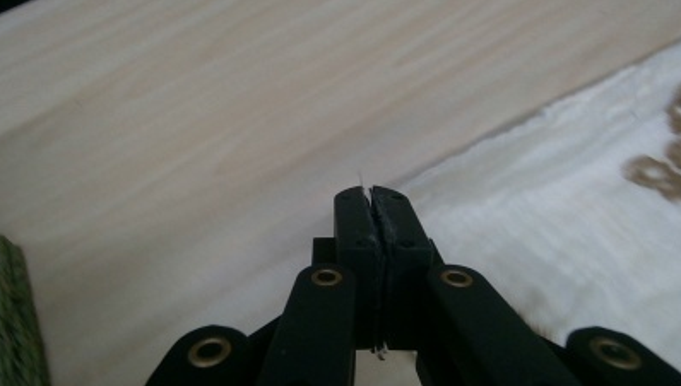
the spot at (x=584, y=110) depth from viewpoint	16 cm.
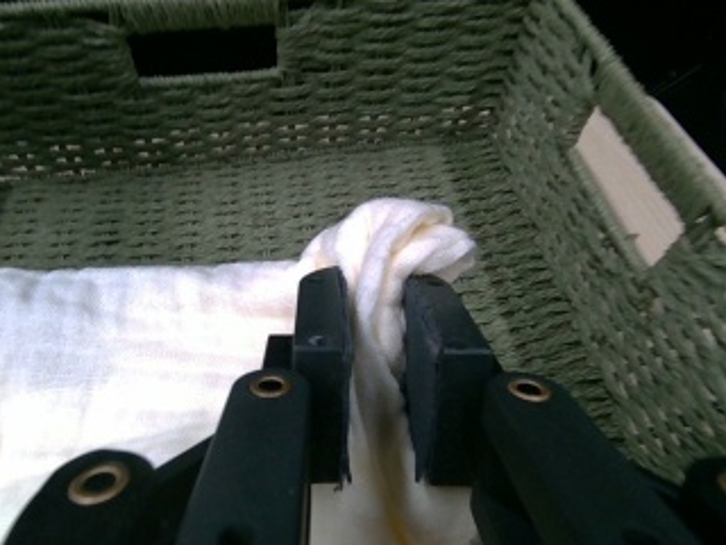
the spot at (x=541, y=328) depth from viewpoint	28 cm.
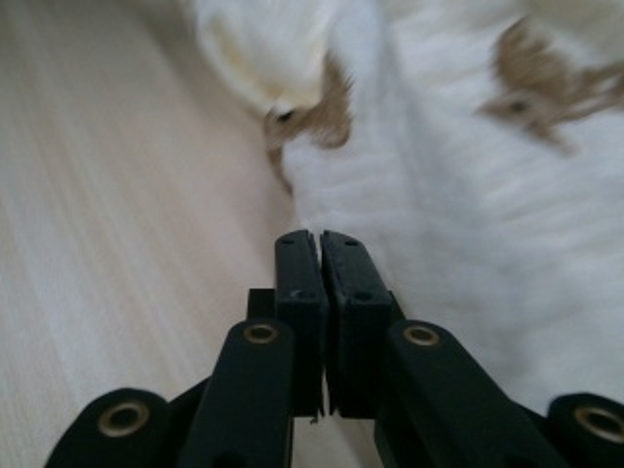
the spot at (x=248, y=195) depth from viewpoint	15 cm.
